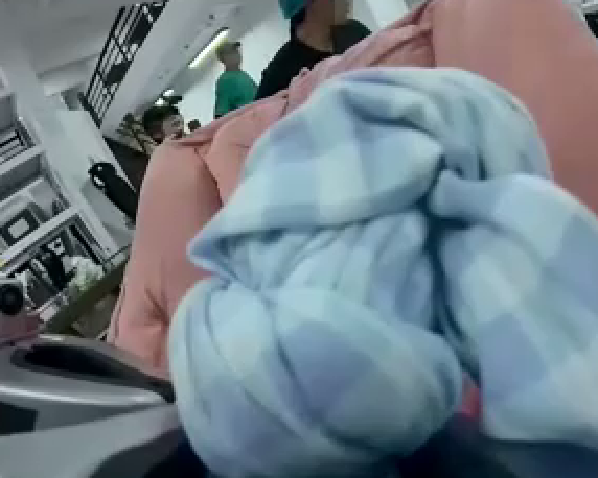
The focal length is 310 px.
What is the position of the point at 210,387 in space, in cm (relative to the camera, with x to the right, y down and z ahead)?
(-2.2, 3.7, 7.3)

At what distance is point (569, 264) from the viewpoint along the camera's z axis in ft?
0.203

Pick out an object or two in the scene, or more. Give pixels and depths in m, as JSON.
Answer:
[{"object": "bunched cloth", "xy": [417, 270], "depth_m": 0.082}]

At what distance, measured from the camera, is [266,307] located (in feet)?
0.251

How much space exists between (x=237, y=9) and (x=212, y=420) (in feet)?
16.946

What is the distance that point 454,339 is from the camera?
3.16 inches

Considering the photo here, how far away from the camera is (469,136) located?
82 millimetres

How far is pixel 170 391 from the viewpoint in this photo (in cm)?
13.2

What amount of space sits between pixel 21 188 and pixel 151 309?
7.369 ft

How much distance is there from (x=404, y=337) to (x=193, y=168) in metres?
0.521

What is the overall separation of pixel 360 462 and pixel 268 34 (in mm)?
4890

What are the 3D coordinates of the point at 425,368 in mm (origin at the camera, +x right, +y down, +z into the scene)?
(30, 31, 69)

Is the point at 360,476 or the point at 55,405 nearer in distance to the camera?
the point at 360,476

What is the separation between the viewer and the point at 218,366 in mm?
74

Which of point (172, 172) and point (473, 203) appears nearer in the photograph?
point (473, 203)

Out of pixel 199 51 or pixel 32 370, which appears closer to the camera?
pixel 32 370

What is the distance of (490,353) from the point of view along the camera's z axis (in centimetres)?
7.0

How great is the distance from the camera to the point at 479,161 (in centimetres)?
8.2
